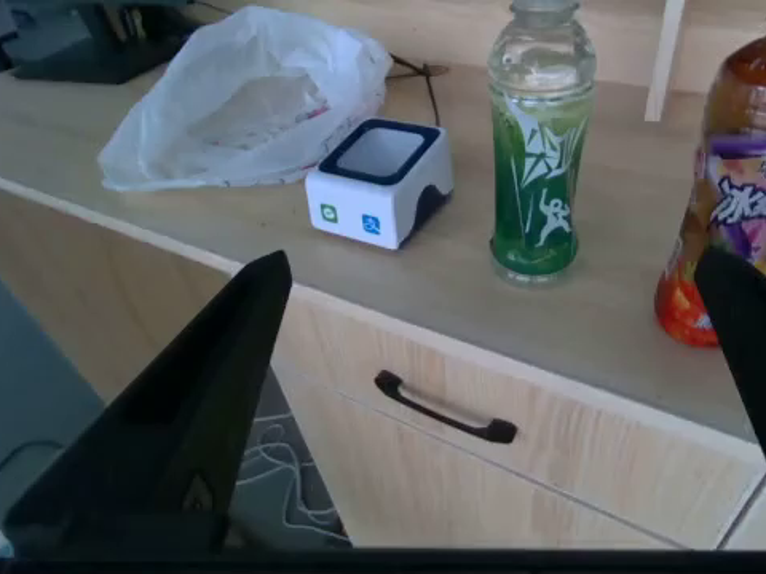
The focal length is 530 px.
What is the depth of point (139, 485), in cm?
6.6
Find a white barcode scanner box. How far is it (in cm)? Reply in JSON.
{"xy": [382, 182], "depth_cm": 42.7}
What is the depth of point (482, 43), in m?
0.76
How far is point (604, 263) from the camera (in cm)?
43.3
